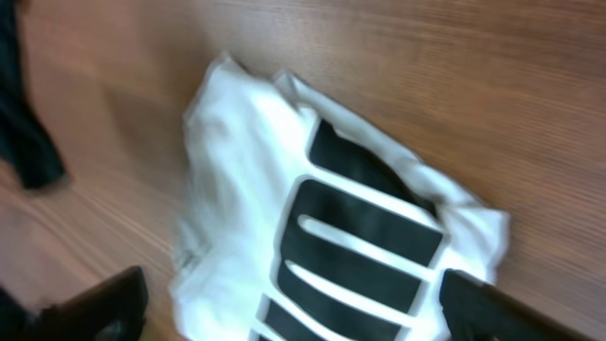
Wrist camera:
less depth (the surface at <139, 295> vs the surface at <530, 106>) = The surface at <139, 295>.
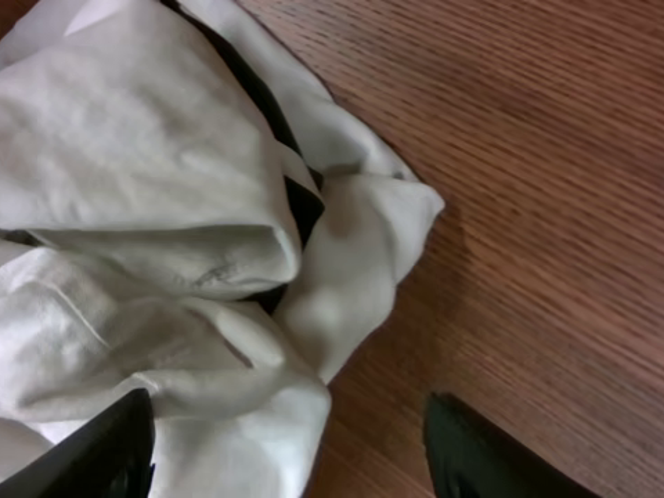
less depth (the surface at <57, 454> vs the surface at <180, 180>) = The surface at <57, 454>.
